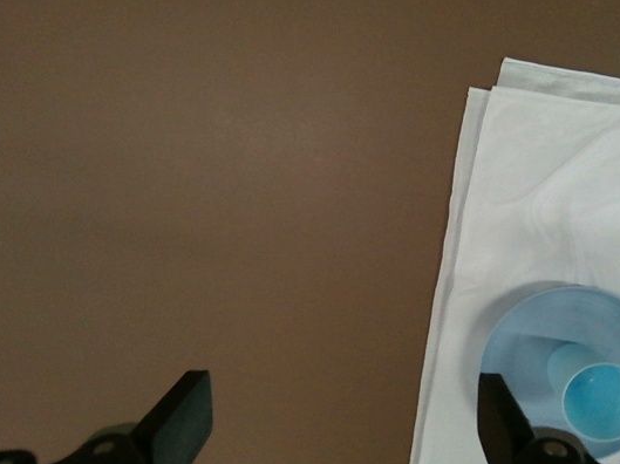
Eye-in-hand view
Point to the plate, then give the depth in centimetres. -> (527,333), 50.3 cm
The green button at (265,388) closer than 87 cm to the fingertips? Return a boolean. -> I don't see any green button in this image.
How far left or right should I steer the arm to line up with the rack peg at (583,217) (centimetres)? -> I can't answer that: there isn't a rack peg in the photo.
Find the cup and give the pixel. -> (604,397)
